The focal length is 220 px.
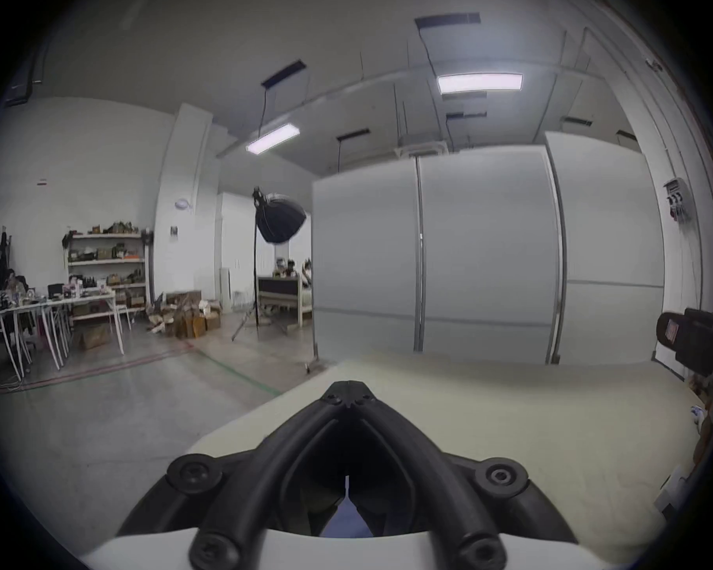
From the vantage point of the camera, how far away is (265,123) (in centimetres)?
524.6

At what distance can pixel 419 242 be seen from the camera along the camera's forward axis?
156.7 cm

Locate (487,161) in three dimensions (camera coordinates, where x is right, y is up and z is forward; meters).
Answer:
(0.937, 0.878, 1.252)

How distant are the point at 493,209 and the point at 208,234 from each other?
21.720 feet

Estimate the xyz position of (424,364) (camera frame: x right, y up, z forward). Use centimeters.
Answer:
(34.1, -39.5, 102.7)

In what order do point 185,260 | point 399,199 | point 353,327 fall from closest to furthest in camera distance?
point 399,199 → point 353,327 → point 185,260

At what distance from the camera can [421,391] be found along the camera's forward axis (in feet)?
2.527

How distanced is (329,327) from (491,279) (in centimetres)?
145.3

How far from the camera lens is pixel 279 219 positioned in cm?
320.6

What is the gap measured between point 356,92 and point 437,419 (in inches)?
256.43

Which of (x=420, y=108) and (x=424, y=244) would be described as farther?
(x=420, y=108)

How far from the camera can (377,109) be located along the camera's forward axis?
5014 millimetres

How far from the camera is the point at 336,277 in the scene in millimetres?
1980

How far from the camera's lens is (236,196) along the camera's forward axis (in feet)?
19.615

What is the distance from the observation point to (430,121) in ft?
17.641

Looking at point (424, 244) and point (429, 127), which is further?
point (429, 127)

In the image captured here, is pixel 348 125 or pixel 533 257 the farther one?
pixel 348 125

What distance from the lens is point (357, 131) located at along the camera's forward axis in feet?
20.323

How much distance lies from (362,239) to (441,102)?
5812 mm

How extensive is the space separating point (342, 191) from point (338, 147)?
6.812 metres

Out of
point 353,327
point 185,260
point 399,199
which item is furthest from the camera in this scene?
point 185,260

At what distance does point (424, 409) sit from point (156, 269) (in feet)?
20.742

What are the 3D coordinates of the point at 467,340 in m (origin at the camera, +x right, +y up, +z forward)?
(0.785, -0.386, 1.421)
